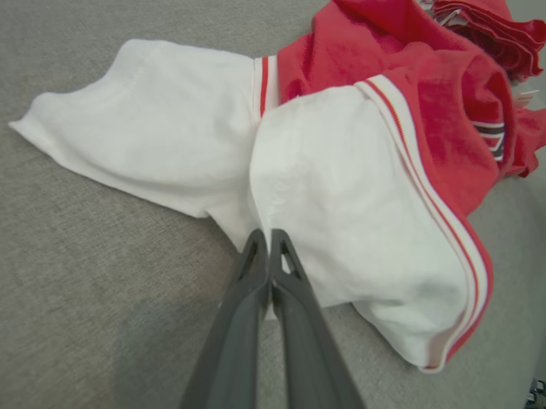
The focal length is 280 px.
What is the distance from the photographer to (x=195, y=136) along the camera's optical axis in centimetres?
13.1

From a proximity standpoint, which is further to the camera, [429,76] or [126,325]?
[429,76]

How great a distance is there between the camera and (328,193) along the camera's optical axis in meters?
0.108

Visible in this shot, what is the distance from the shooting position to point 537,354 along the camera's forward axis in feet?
0.640

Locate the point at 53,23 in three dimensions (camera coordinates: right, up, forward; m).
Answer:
(-0.124, 0.103, 0.155)

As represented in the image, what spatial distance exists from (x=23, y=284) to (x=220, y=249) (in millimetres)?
73

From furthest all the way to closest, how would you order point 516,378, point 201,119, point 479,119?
point 516,378 > point 479,119 > point 201,119

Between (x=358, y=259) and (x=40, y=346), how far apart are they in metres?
0.117

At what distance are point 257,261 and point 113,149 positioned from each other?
0.079 m

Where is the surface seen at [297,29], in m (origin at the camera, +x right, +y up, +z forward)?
(0.020, 0.143, 0.231)

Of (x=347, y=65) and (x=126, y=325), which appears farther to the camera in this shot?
(x=347, y=65)

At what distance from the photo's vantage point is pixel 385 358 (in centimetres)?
13.9

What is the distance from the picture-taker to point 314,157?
111 millimetres

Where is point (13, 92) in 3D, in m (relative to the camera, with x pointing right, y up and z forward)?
(-0.121, 0.053, 0.127)

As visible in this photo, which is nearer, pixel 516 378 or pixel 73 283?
pixel 73 283

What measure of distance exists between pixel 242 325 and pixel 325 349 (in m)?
0.020

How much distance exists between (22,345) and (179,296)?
53mm

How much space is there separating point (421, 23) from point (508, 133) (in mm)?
107

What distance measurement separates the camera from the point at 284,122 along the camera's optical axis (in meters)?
0.119

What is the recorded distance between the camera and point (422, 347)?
13.1cm

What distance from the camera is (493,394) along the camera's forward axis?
0.542 feet

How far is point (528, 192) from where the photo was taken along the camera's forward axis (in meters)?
0.273

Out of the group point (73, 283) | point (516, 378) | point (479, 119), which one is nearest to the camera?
point (73, 283)
